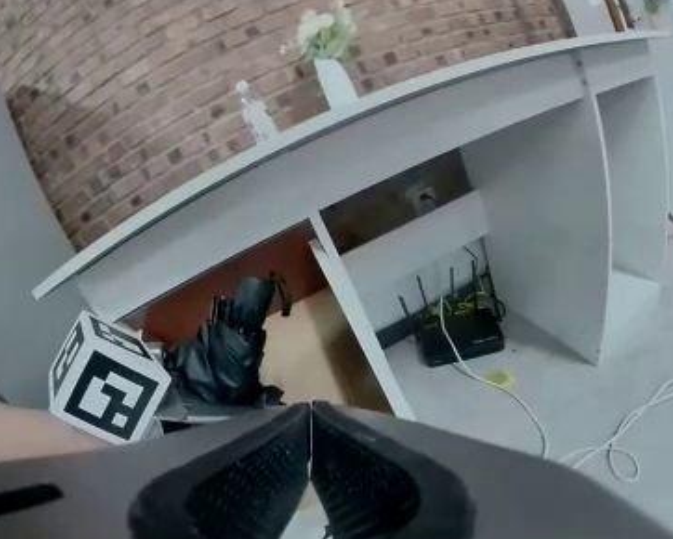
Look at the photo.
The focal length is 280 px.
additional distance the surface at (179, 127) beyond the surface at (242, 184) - 40.3 centimeters
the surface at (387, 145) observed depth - 29.7 centimeters
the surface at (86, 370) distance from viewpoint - 13.4 centimeters
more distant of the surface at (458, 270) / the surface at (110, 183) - The surface at (458, 270)
